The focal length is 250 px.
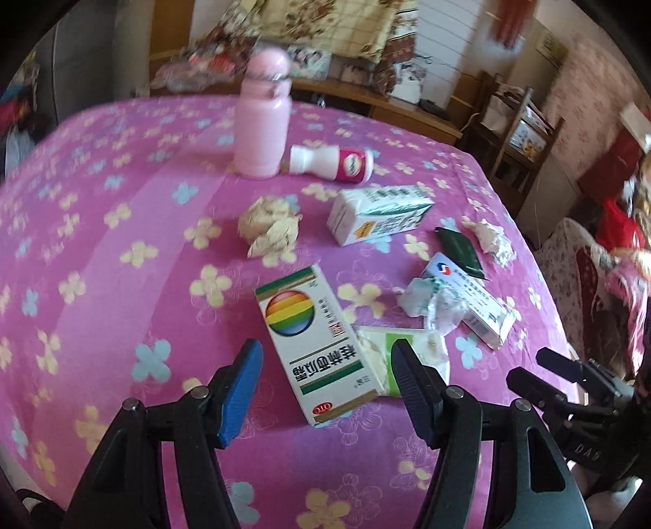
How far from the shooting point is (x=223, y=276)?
20.3cm

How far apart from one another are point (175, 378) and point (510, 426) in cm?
19.1

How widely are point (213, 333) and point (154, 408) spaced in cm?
11.0

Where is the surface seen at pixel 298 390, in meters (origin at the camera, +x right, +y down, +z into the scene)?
(-0.016, 0.066, 0.138)

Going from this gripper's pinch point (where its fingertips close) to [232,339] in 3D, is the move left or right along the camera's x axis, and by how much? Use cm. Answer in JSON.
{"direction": "left", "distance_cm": 6.8}

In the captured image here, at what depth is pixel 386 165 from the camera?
15.74 inches

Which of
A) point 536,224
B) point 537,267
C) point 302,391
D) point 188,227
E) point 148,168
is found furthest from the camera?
point 536,224

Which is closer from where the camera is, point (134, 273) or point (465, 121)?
point (134, 273)

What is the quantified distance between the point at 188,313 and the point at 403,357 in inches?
6.33

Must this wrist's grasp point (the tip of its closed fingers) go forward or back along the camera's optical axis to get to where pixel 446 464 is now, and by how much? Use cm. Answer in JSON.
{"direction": "back", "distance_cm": 8.7}

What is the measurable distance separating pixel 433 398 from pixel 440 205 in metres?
0.36

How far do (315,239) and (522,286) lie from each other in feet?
1.05

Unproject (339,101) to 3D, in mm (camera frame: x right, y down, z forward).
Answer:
(79, -995, 1135)

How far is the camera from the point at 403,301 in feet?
0.71

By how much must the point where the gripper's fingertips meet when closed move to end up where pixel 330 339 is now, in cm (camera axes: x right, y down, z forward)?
(0.4, 0.3, 2.3)

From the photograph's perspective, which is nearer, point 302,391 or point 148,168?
point 302,391

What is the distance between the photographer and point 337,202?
23.1 cm

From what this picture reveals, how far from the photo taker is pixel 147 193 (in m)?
0.24

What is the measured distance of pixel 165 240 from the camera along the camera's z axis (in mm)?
210

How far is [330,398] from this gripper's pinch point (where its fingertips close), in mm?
36

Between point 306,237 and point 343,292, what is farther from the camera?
point 306,237

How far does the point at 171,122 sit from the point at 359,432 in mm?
611

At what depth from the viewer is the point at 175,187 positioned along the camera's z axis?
10.13 inches

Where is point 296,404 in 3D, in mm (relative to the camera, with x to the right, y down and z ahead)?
(-20, 86, 156)

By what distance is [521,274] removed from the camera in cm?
31.5

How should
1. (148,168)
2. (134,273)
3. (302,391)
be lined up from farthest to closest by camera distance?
(148,168) > (134,273) > (302,391)

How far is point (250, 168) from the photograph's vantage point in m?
0.28
